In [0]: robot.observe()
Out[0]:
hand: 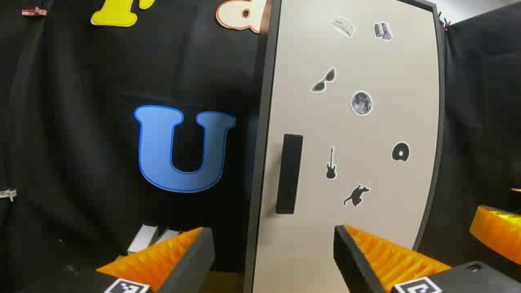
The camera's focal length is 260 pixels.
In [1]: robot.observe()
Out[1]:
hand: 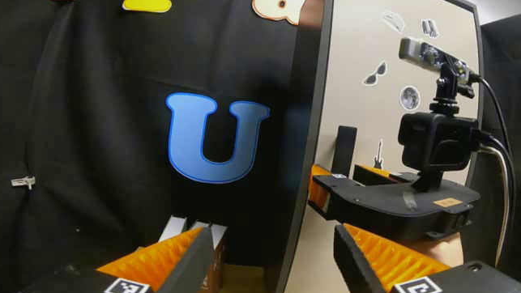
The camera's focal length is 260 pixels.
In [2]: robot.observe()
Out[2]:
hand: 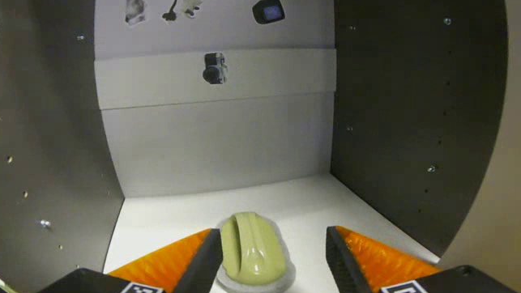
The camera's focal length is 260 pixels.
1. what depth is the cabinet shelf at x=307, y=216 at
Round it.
13 inches.
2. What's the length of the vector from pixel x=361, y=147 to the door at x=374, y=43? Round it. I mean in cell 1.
8 inches.
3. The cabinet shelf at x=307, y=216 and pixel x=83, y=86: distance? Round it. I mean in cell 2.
13 inches.
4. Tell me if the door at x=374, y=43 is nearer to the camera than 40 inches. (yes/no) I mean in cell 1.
Yes.
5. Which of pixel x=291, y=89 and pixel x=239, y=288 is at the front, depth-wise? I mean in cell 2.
Pixel x=239, y=288.
